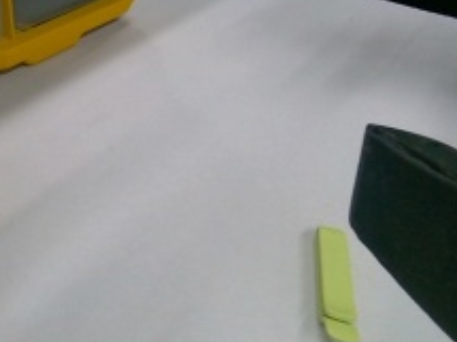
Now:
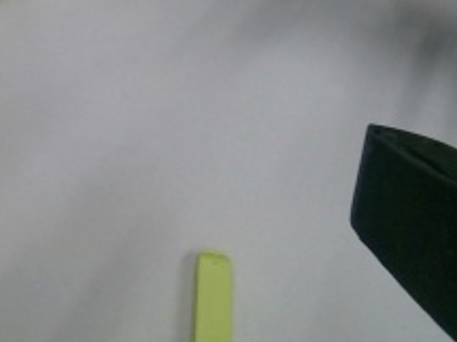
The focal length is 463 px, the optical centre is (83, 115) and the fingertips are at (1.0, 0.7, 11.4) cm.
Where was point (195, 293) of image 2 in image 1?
[317, 255]
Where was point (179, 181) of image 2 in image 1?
[293, 181]
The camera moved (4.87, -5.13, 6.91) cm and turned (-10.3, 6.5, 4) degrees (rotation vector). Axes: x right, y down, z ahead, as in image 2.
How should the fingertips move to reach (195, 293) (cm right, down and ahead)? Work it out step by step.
Same point in image 1: (317, 255)
Lens distortion: small
With the camera's turn undone = (317, 255) rotated by (10.3, -6.5, -4) degrees = (254, 150)
Parallax in y = 150 - 293 = -143 px
Pixels from centre = 150 - 115 = 35 px
Depth = (focal length * move down - pixels from centre * move ahead) / parallax = (463 * (-5.13) - 35 * 6.91) / (-143) = (-2375.19 - 241.85) / (-143) = -2617.04 / (-143) = 18.3 cm
Right of the camera = (x - centre x) * depth / focal length = (195 - 83) * 18.3 / 463 = 4.4 cm
Down from the camera = (y - centre y) * depth / focal length = (293 - 115) * 18.3 / 463 = 7.0 cm
From the fingertips = (right, down, depth) - fingertips = (4.4, 7.0, 18.3) - (1.0, 0.7, 11.4) = (3.4, 6.3, 6.9) cm
If I closed now, would that point be between the fingertips? no
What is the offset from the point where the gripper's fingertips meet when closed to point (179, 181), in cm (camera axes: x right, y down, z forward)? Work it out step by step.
Same point in image 1: (293, 181)
Lens distortion: small
With the camera's turn undone = (293, 181) rotated by (10.3, -6.5, -4) degrees = (232, 84)
Parallax in y = 84 - 181 = -97 px
Pixels from centre = 84 - 115 = -31 px
Depth = (focal length * move down - pixels from centre * move ahead) / parallax = (463 * (-5.13) - (-31) * 6.91) / (-97) = (-2375.19 - (-214.21)) / (-97) = -2160.98 / (-97) = 22.3 cm
Right of the camera = (x - centre x) * depth / focal length = (179 - 83) * 22.3 / 463 = 4.6 cm
Down from the camera = (y - centre y) * depth / focal length = (181 - 115) * 22.3 / 463 = 3.2 cm
From the fingertips = (right, down, depth) - fingertips = (4.6, 3.2, 22.3) - (1.0, 0.7, 11.4) = (3.6, 2.5, 10.9) cm
If I closed now, would that point be between the fingertips? no
